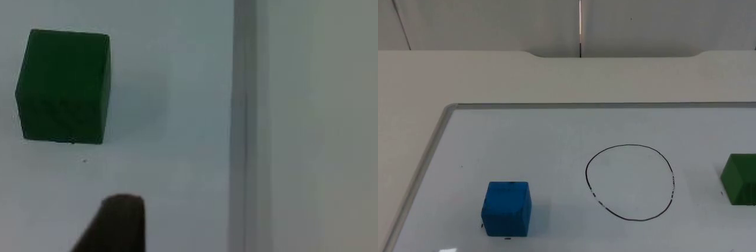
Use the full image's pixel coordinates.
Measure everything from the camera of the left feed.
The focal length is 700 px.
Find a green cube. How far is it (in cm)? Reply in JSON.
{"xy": [65, 86], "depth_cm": 39.7}
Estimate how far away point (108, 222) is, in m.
0.10
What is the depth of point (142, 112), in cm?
45.1
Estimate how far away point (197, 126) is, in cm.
44.5
